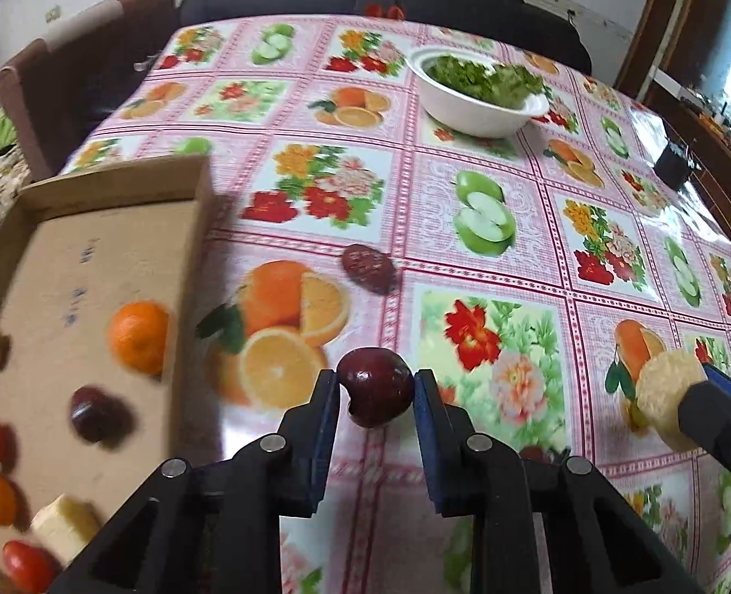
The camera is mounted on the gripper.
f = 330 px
Prompt: Order the dark red plum located at <374, 387> and the cardboard tray located at <121, 198> by distance to the camera: which is closest?
Response: the dark red plum

Prompt: Order the point at <263, 69> and the counter located at <500, 242> by distance to the camera: which is closest?
Response: the counter located at <500, 242>

Prompt: Order the point at <136, 368> and the point at <301, 78> by distance to the camera: which is closest?
Response: the point at <136, 368>

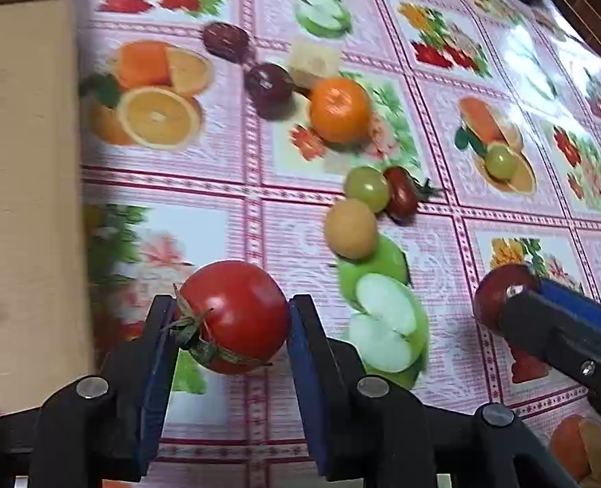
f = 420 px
Prompt: Order the big tomato located at <234, 314> and the dark plum located at <495, 289> by distance to the camera: which is closest?
Response: the big tomato

Prompt: Order the green grape located at <368, 187> and the point at <446, 103> by distance to the camera: which is closest?
Response: the green grape located at <368, 187>

Prompt: Order the tan round fruit located at <350, 227> and the point at <493, 23> by distance to the camera: which is closest?
Response: the tan round fruit located at <350, 227>

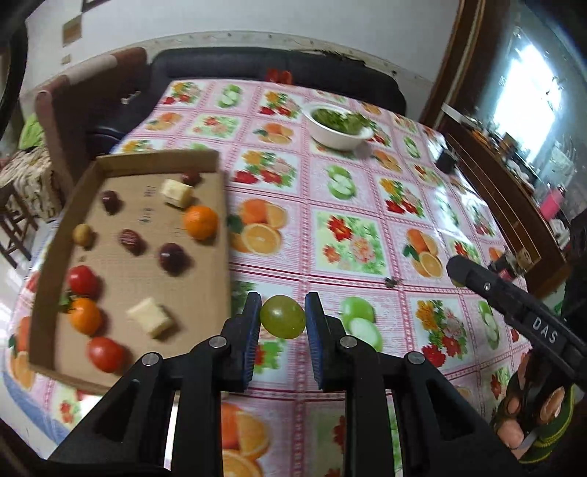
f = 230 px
Prompt: Order the point at <334, 379> and the counter located at <352, 206> by distance to the camera: which is closest?
Response: the point at <334, 379>

Prompt: Order the point at <252, 278> and the point at <351, 121> by distance to the camera: which is closest?
Response: the point at <252, 278>

Prompt: Order the point at <297, 212> and the point at <141, 133> by distance to the camera: which is closest?
Response: the point at <297, 212>

